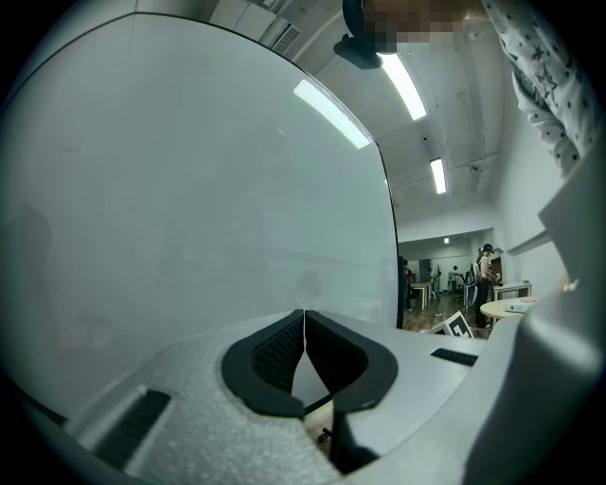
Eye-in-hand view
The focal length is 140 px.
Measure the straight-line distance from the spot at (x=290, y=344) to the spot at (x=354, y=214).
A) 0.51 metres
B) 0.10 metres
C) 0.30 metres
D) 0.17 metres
C
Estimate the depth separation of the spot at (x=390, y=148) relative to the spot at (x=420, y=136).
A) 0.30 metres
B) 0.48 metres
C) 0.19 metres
B
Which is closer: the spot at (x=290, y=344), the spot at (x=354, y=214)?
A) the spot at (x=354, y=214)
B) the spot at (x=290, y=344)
B
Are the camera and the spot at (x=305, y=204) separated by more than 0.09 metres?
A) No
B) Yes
B
